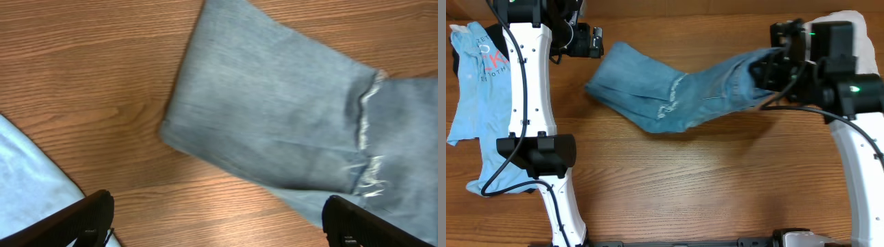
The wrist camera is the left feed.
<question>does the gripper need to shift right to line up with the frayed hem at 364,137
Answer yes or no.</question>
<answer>yes</answer>
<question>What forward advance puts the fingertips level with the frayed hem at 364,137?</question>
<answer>Looks like 25 centimetres.</answer>
